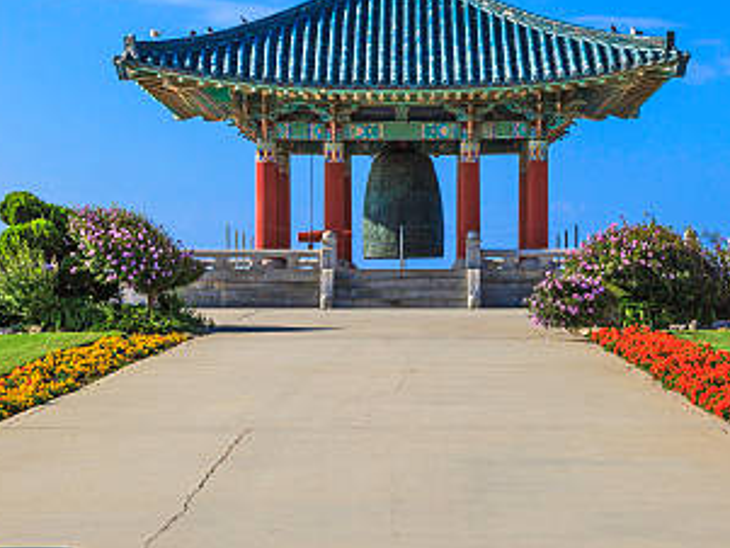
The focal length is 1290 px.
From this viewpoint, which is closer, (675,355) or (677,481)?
(677,481)

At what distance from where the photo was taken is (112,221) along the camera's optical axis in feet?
77.6

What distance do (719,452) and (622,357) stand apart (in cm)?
703

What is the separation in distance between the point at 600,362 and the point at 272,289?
15.3 meters

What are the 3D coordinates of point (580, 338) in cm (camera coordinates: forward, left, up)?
(2087, -349, -104)

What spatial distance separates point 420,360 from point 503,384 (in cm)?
262

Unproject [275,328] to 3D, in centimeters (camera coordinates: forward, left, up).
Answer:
(2329, 163, -99)

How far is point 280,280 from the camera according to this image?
104ft

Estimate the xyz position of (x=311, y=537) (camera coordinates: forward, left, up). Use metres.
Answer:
(7.77, 0.32, -1.59)

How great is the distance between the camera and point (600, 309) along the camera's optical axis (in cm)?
2202

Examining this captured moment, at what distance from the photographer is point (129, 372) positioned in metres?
16.4

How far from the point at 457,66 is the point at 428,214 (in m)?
4.43

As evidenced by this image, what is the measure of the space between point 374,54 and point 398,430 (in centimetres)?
2440

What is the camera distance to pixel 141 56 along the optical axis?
33.0m

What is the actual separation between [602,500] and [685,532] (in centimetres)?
90

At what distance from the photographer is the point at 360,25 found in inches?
1428

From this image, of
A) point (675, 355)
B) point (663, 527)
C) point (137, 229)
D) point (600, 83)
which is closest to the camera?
point (663, 527)

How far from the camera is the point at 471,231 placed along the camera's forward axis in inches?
1276

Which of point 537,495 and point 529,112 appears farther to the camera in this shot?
point 529,112

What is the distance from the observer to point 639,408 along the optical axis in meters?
13.2

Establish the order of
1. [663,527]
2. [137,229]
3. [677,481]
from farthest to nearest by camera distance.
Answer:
1. [137,229]
2. [677,481]
3. [663,527]

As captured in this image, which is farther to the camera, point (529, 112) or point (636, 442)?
point (529, 112)

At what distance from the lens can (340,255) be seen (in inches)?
1331
